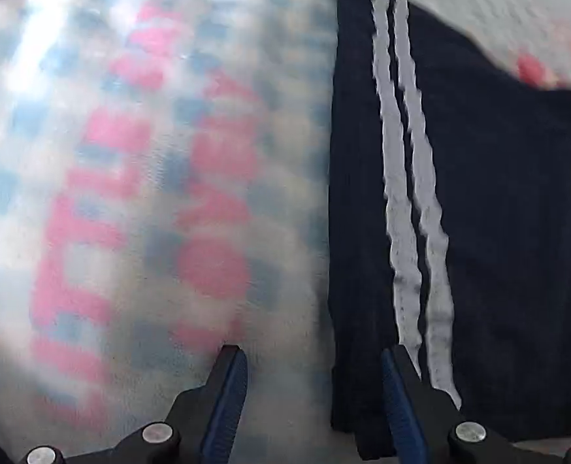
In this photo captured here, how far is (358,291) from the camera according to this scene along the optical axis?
0.132m

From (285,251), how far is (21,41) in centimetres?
14.6

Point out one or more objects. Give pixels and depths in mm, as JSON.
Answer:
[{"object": "blue-checked blanket", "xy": [91, 159], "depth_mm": 125}]

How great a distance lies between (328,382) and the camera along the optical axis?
0.125m

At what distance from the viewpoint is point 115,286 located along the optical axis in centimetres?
11.3

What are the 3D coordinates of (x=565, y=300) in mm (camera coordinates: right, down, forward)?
(136, 32, 160)

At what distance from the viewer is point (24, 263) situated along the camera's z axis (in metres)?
0.106

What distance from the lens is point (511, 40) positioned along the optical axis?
0.327 m

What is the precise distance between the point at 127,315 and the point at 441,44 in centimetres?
23.8

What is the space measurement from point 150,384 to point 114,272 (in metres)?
0.035

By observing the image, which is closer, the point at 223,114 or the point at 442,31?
the point at 223,114

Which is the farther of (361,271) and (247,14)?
(247,14)

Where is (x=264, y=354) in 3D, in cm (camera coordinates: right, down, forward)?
(-0.7, 3.8, 12.2)

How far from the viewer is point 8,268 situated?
104 millimetres

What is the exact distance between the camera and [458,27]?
0.946 ft

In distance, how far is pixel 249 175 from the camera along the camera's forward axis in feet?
0.478

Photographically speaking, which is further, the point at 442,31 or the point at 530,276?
the point at 442,31

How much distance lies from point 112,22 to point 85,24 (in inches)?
0.52
